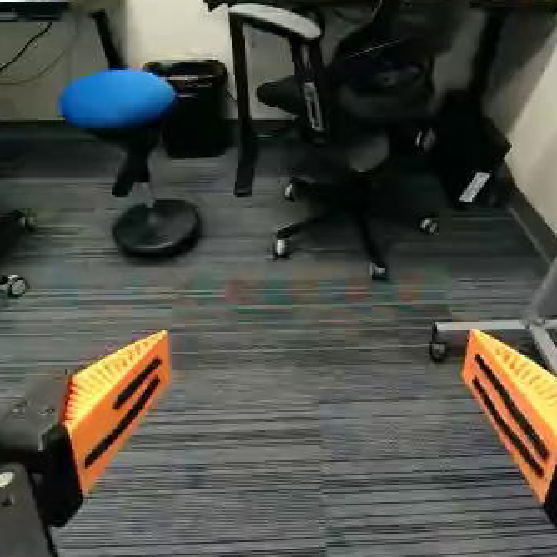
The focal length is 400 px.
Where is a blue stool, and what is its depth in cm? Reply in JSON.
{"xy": [122, 105], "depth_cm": 106.7}
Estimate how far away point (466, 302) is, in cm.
132.0
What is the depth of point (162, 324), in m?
1.239
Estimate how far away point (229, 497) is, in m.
0.876
